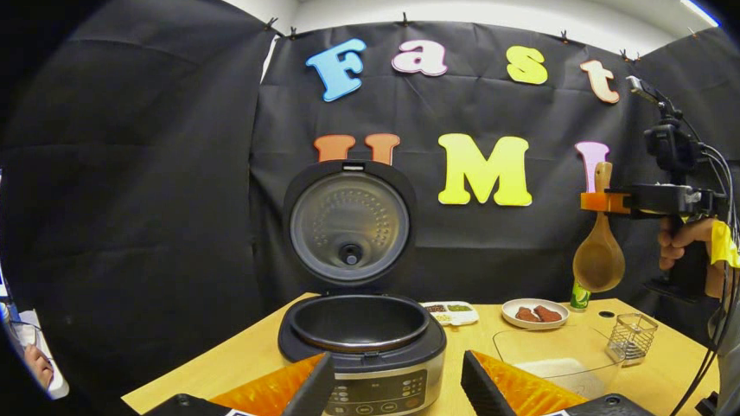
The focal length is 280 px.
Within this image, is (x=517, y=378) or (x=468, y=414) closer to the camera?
(x=517, y=378)

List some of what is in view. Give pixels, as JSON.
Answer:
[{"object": "wire chopstick holder", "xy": [631, 338]}]

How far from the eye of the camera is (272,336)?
53.1 cm

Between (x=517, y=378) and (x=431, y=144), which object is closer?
(x=517, y=378)

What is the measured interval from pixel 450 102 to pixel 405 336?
947 mm

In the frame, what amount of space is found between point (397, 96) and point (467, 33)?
495 mm

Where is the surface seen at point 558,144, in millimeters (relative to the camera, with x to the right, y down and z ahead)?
(687, -295, 839)

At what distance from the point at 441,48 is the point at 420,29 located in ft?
0.551

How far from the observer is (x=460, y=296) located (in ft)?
2.914

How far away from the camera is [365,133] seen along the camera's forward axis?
3.300 feet

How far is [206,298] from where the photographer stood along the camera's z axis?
0.787m

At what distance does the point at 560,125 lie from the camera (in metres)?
0.835

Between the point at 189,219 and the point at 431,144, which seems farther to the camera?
the point at 431,144

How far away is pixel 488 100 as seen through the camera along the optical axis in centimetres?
91.0

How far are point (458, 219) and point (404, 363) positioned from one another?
0.745 metres

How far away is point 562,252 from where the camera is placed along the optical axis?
801 mm

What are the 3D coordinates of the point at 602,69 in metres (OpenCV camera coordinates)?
(0.981, -0.769, 0.744)

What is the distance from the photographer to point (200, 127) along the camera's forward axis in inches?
31.38
